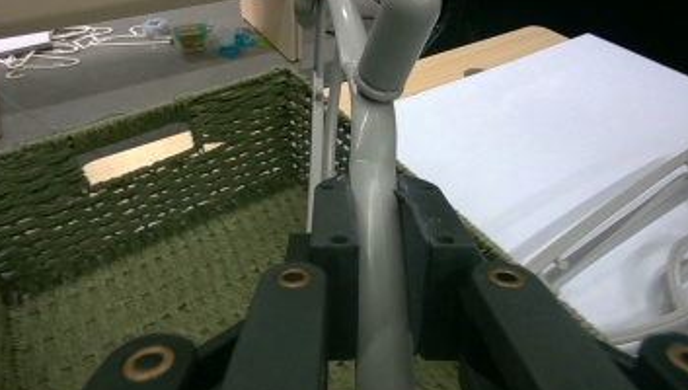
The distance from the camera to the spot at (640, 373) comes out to 59 millimetres.
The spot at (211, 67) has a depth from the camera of 1756 millimetres.
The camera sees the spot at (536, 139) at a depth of 492 millimetres.
